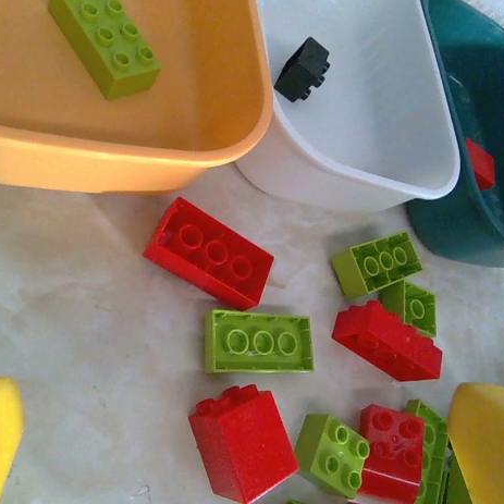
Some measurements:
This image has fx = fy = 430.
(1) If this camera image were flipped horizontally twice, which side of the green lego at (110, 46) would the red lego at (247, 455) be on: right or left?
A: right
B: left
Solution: A
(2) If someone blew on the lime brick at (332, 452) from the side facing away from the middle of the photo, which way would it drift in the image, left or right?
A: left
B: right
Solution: A
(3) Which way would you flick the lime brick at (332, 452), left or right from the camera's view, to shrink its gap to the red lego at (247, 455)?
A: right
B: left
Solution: B
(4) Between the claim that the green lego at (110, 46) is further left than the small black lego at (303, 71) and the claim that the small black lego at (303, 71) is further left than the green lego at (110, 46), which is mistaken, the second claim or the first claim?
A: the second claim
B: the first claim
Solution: A
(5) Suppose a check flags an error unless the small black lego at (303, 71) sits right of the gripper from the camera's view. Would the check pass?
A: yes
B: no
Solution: A
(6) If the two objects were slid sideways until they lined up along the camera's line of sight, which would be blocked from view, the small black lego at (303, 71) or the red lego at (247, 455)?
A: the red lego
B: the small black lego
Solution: B
